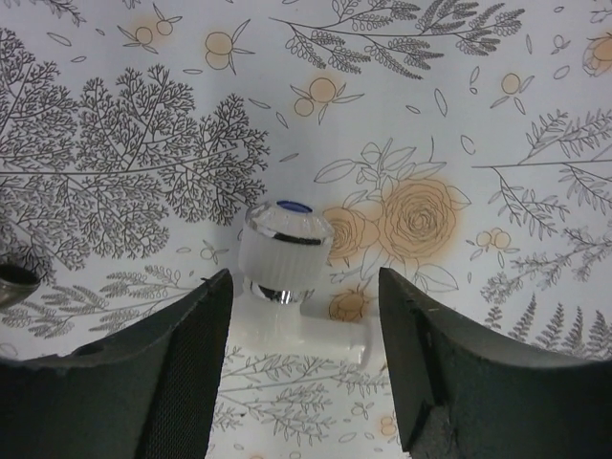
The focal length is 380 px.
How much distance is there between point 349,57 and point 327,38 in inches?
0.49

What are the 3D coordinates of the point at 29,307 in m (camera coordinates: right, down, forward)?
(-0.134, 0.036, 0.175)

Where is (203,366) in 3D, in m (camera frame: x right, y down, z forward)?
(-0.030, 0.038, 0.103)

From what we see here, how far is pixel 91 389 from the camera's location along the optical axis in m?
0.051

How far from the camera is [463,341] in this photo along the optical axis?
0.283ft

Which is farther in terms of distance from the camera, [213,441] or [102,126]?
[213,441]

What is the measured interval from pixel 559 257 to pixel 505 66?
105mm

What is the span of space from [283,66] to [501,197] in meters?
0.124

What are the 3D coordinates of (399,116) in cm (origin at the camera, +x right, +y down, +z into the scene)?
(4.0, -5.3, 17.3)

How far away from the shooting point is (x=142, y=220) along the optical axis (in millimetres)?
171

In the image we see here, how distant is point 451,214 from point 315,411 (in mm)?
130

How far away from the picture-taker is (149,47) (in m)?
0.154

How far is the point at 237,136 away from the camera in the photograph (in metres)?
0.167

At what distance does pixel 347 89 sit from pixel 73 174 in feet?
0.417

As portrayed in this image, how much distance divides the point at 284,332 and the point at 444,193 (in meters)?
0.101

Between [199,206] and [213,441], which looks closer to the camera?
[199,206]

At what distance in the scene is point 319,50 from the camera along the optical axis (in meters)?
0.162

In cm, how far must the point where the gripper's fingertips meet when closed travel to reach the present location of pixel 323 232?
2.0

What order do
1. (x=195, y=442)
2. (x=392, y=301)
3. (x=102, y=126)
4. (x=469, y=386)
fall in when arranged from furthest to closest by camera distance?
(x=102, y=126) → (x=392, y=301) → (x=195, y=442) → (x=469, y=386)

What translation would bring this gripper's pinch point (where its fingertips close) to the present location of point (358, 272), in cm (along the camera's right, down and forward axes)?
(2.5, 0.1, 4.0)

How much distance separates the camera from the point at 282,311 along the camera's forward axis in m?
0.158

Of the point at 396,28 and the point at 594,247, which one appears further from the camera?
the point at 594,247

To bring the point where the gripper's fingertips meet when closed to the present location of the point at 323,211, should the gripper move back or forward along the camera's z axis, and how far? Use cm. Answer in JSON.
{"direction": "forward", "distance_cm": 3.1}

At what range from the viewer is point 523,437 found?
0.188 ft

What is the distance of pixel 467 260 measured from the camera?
0.195 metres

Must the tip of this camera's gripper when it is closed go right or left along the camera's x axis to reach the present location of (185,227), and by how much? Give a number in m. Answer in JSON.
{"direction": "left", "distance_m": 0.057}

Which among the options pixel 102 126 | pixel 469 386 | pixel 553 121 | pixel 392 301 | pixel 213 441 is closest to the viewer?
pixel 469 386
